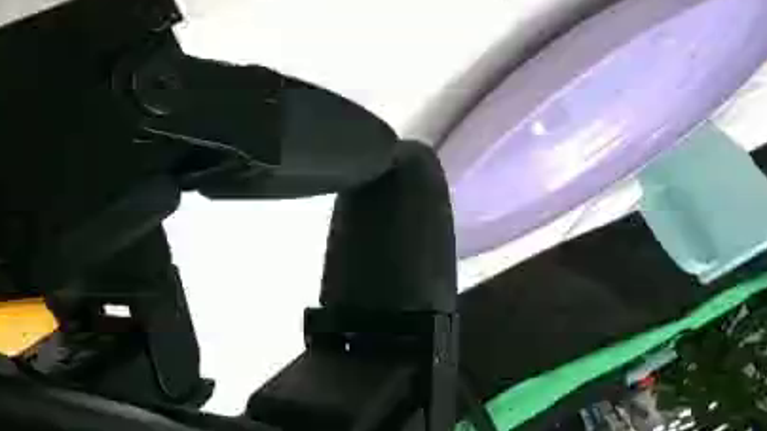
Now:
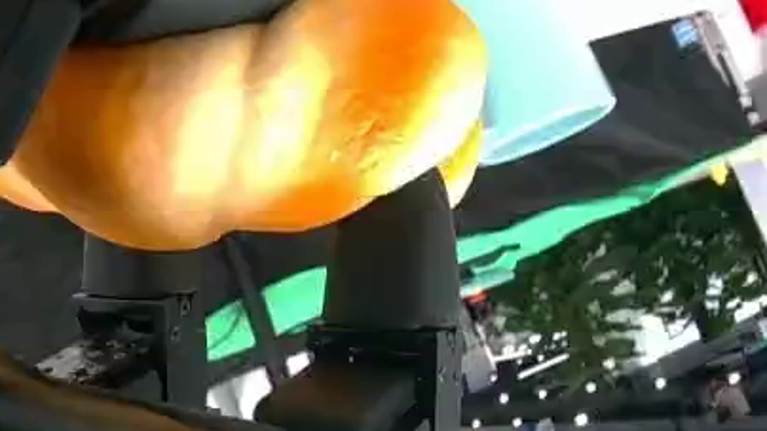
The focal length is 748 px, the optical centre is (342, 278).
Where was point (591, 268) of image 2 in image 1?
[737, 331]
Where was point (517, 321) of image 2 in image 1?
[668, 398]
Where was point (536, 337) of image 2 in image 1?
[686, 411]
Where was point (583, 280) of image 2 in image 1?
[732, 344]
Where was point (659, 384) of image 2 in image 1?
out of view
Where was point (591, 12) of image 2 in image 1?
[745, 137]
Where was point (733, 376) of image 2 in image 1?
out of view
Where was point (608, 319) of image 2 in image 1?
out of view
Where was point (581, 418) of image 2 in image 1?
out of view
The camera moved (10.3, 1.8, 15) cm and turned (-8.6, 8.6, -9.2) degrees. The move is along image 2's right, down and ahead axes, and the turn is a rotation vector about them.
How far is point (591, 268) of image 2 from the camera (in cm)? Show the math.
Match in image 1: (737, 331)
Lens distortion: small
With the camera's turn undone = (737, 331) rotated by (8.6, -8.6, 9.2) degrees = (598, 269)
Shift in x = 598 − 591 = 7 px, too small to triangulate
Estimated depth ≈ 412.5 cm
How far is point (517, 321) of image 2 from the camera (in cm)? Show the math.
Match in image 1: (668, 398)
Lens distortion: small
With the camera's turn undone = (668, 398) rotated by (8.6, -8.6, 9.2) degrees = (525, 320)
Shift in x = 525 − 517 = 8 px, too small to triangulate
Estimated depth ≈ 441.9 cm
